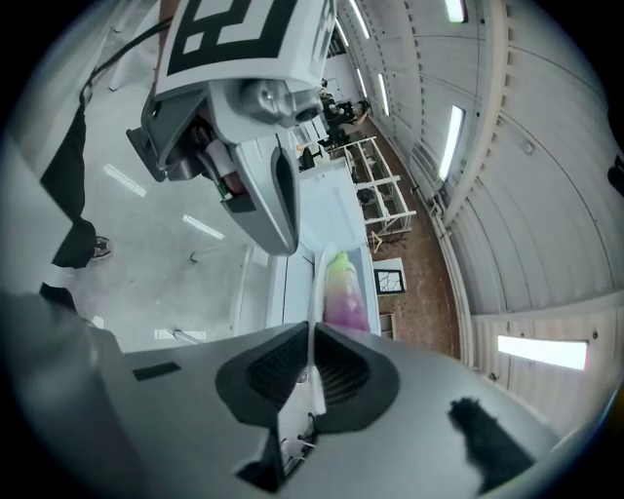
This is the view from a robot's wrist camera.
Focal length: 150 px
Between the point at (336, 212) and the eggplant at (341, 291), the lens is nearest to the eggplant at (341, 291).
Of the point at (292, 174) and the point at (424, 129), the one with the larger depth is the point at (424, 129).
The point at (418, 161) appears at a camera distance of 2.68 metres.
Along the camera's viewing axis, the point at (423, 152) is 2.51 metres out.
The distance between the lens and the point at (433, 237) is 2.68 metres.
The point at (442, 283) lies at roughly 2.34 metres from the camera.
